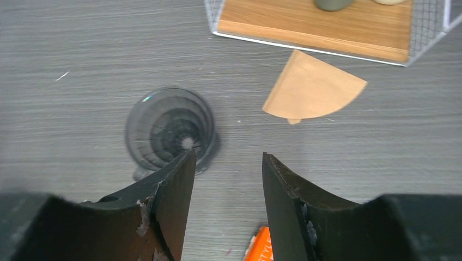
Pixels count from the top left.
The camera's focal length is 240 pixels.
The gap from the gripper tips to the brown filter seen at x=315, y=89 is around 25.0 cm.
